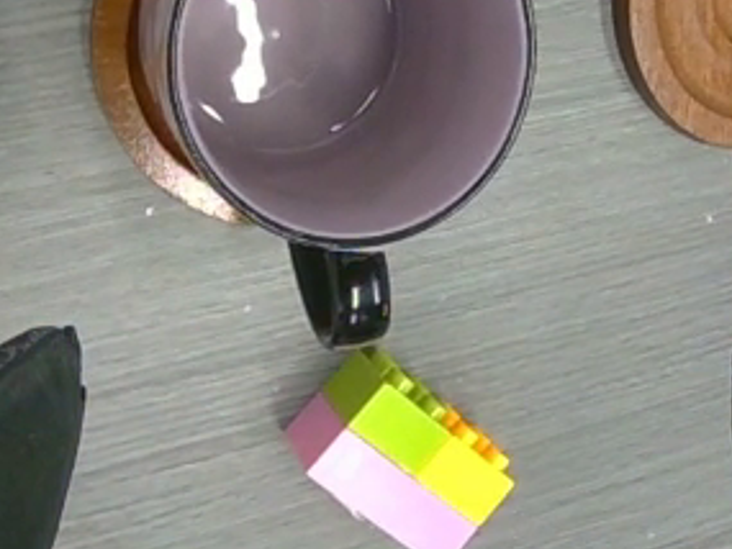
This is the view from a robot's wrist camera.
**I'd like to know the distance between pixel (687, 509) and pixel (186, 185).
(A) 3.9 in
(B) 6.2 in
(C) 15.2 in
(D) 9.7 in**
(D)

**What's the distance to pixel (687, 509) from the camera position?
(A) 17.6 in
(B) 41.7 in
(C) 27.1 in**
(A)

**what is distance of pixel (150, 109) to the camera
(A) 12.9 in
(B) 27.8 in
(C) 59.9 in
(D) 6.0 in**
(A)

**Depth of pixel (679, 498) from the viewer?
(A) 17.5 in
(B) 12.1 in
(C) 8.4 in**
(A)

